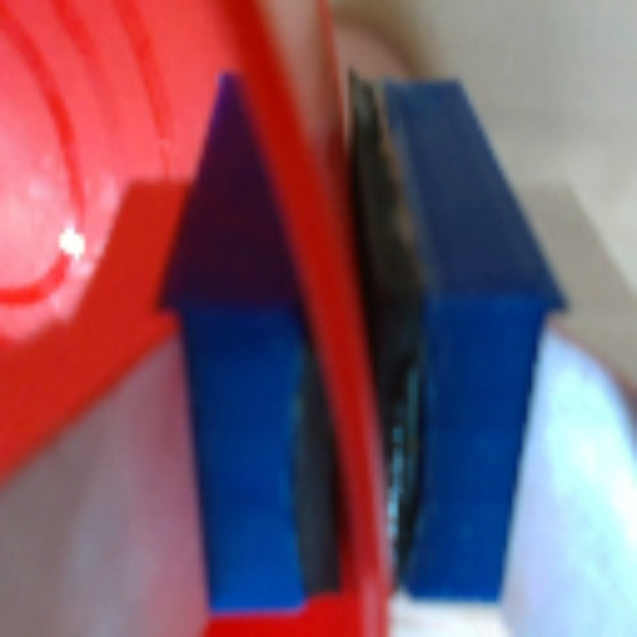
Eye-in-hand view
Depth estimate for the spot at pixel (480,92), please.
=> 237 millimeters
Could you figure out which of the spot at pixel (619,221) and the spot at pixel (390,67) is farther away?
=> the spot at pixel (619,221)
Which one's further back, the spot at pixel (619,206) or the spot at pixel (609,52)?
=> the spot at pixel (619,206)
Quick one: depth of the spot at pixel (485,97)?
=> 238 millimeters
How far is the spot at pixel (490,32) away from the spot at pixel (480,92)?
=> 18 millimeters
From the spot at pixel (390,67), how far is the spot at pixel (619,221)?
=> 118 millimeters
